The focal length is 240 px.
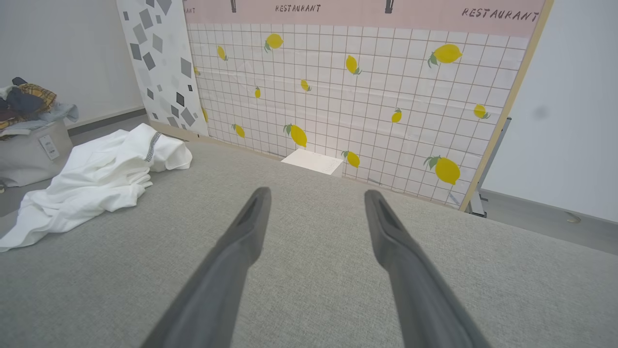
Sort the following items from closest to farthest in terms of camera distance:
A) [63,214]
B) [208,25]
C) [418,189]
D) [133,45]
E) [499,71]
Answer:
[63,214] → [499,71] → [418,189] → [208,25] → [133,45]

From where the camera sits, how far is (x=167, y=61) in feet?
3.877

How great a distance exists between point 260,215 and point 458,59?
793mm

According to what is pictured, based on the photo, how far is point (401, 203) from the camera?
38.9cm

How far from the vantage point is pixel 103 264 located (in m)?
0.265

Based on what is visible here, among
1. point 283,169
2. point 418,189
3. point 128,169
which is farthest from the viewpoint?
point 418,189

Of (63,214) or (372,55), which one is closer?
(63,214)

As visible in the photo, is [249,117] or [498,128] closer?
[498,128]

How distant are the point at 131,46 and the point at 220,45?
2.182 ft

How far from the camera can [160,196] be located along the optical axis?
0.372 meters

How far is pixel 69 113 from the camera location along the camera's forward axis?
1097mm

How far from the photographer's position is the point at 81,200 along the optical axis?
312mm

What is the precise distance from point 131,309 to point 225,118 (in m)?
1.076

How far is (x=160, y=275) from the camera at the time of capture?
0.835 ft

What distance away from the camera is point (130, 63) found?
1626 mm

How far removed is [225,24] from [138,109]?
1272mm

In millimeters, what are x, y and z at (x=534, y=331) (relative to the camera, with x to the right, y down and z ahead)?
(209, 147, 210)

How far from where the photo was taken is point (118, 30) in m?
1.509

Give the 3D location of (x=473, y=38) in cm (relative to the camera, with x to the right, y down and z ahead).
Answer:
(44.3, -36.7, 62.5)

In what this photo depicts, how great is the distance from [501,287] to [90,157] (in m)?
0.588

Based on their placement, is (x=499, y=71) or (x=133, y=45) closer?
(x=499, y=71)

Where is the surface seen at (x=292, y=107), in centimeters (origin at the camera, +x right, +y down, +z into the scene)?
(-6.8, -27.4, 98.0)

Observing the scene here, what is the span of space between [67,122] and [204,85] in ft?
3.535
